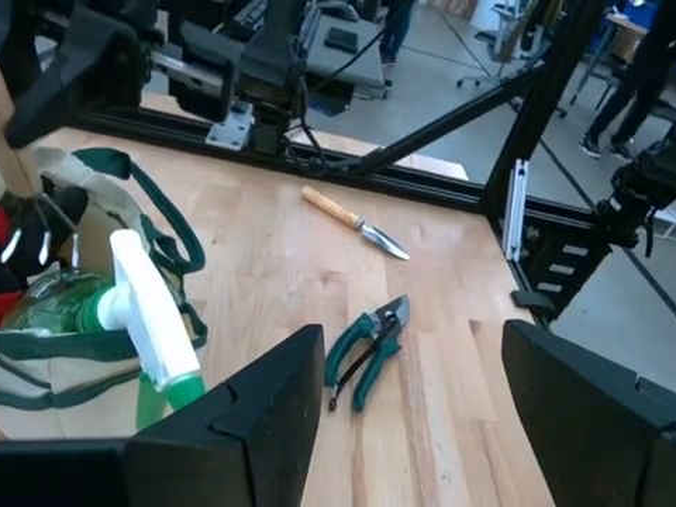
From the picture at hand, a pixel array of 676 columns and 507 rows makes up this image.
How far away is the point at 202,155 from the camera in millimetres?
653

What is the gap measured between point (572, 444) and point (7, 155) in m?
0.27

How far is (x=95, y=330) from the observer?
0.738ft

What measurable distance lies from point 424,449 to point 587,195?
3.23 meters

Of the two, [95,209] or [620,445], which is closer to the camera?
[620,445]

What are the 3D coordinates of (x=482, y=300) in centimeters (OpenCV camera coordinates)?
(17.5, 5.7, 54.0)

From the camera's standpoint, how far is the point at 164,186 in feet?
1.88

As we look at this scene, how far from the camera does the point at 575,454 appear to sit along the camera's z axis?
0.07 metres

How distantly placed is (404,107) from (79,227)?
3.48m

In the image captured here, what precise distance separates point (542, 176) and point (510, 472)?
3.18 metres

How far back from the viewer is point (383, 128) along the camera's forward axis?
307.6cm

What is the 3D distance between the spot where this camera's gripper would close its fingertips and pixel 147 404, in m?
0.17

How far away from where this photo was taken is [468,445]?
0.38 meters

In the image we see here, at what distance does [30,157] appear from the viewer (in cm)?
24.9

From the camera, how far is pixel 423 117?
3.47m

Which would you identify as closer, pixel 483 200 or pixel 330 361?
pixel 330 361

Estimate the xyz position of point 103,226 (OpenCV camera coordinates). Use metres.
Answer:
(-0.161, -0.019, 0.325)

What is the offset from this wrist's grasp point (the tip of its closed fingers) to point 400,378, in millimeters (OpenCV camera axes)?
(41, 95, 309)

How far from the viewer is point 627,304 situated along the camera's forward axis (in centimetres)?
219.5

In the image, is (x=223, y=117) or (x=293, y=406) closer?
(x=293, y=406)

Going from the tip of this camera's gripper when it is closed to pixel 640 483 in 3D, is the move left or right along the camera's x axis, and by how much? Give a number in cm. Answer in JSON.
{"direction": "right", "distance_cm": 2.3}

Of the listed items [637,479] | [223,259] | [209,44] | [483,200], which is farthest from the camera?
[483,200]

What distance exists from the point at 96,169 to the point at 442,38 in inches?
216.11

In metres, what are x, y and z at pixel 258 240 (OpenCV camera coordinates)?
(-0.091, -0.015, 0.535)

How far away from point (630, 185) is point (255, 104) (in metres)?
0.59

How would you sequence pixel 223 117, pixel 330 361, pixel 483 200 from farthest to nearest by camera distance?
pixel 483 200, pixel 330 361, pixel 223 117

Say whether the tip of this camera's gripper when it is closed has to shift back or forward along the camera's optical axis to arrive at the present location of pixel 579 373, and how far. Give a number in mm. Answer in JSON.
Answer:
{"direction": "back", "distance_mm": 36}
